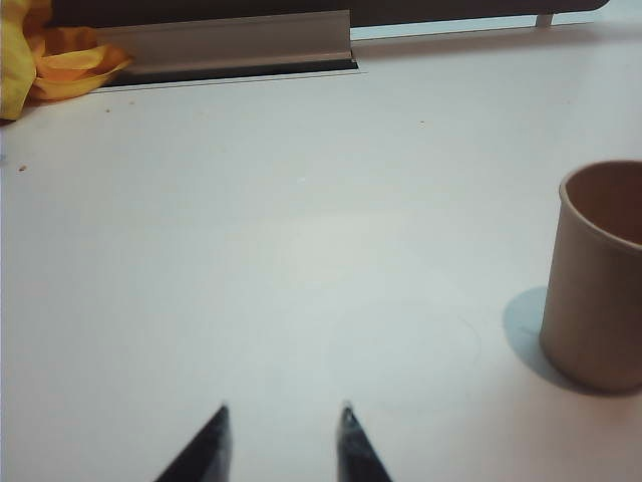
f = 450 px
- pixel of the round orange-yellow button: No round orange-yellow button visible.
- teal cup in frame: Nope.
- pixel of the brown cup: <597, 276>
